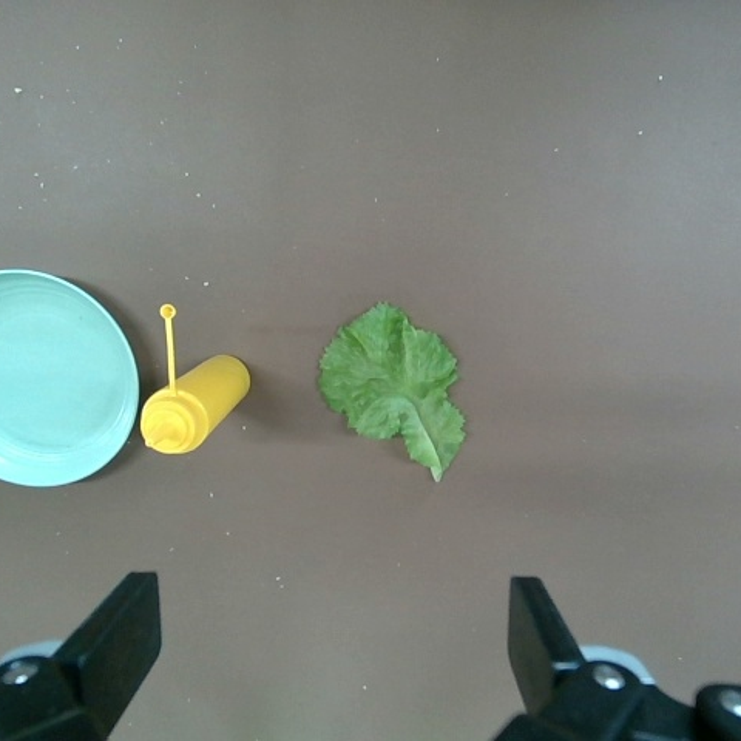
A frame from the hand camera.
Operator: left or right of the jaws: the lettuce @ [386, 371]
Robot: Right
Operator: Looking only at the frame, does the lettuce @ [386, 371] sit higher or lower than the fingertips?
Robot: Higher
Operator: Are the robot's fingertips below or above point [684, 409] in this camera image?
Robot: Below
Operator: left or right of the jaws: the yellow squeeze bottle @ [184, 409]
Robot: Left
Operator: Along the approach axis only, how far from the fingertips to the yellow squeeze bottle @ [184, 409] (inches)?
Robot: Approximately 9.8 inches
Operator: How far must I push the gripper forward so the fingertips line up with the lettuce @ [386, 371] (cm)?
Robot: Approximately 38.3 centimetres
